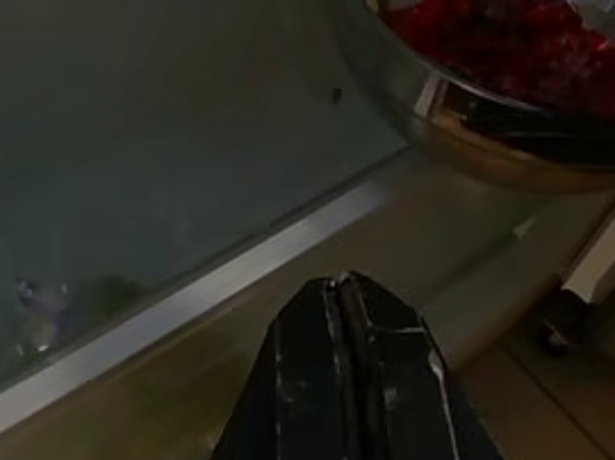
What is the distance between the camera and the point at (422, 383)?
8.3 centimeters
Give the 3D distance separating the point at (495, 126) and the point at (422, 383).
18.8 centimeters
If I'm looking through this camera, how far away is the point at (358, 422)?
8.1 centimeters
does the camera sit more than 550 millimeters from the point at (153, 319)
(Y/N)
N
